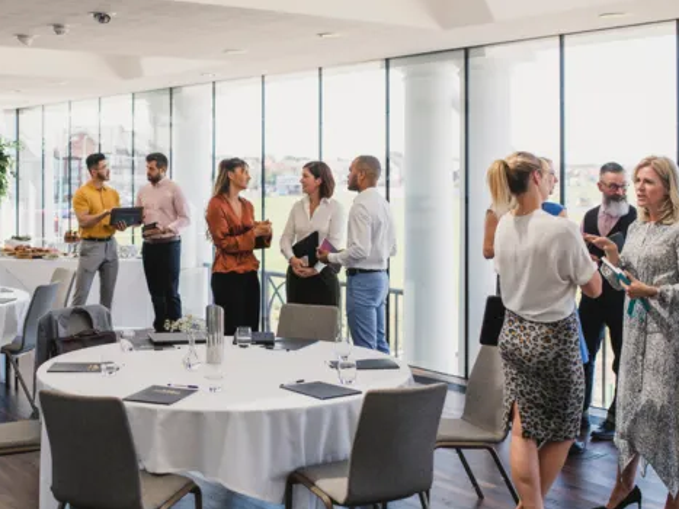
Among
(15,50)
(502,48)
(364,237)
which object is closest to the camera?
(364,237)

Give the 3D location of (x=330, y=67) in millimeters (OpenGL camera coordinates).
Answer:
(-87, 1860, -8918)

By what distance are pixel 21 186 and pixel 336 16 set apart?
396 inches

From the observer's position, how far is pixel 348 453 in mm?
3809

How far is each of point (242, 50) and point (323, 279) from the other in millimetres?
2410

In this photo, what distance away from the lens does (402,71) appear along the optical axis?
813cm

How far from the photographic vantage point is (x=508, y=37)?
7.03 m

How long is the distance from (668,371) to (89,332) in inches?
121

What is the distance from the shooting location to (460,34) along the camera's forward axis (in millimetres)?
6897

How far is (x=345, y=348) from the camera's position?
4250 millimetres

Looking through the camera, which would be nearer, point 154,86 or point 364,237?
point 364,237

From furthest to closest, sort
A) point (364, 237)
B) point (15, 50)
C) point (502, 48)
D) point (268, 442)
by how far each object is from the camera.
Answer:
1. point (15, 50)
2. point (502, 48)
3. point (364, 237)
4. point (268, 442)

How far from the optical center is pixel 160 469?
3604 millimetres

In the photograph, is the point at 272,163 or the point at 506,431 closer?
the point at 506,431

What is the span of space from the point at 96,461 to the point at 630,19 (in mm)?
4822

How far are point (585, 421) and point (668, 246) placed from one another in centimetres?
227

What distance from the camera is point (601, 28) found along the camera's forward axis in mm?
6640

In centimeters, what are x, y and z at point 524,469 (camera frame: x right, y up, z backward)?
(81, -94, -398)

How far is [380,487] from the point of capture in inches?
135

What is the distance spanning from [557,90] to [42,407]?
5072 millimetres

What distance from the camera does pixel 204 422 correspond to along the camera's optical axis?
3.60m

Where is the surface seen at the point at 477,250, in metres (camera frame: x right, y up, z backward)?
(1.19, 0.03, -7.76)

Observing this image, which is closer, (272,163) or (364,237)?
(364,237)
